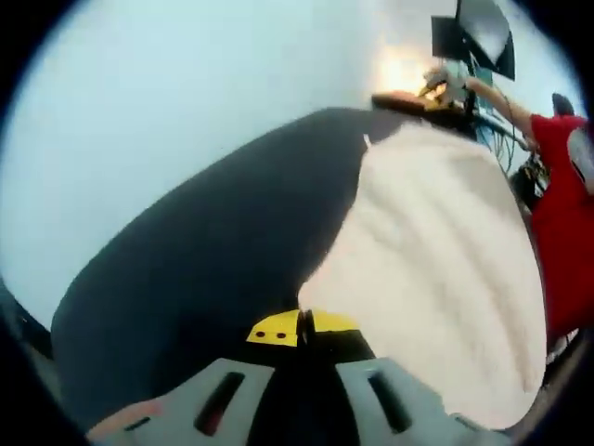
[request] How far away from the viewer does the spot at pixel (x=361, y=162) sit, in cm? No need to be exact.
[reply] 32 cm.
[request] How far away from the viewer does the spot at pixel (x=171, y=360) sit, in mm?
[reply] 113 mm.
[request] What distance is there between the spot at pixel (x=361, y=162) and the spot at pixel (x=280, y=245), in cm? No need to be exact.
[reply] 21 cm.
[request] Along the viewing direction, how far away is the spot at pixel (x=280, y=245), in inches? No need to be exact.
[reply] 8 in.
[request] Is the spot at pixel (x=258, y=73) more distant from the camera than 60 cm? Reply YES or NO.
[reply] NO.
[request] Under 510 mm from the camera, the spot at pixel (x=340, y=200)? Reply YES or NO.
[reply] YES.
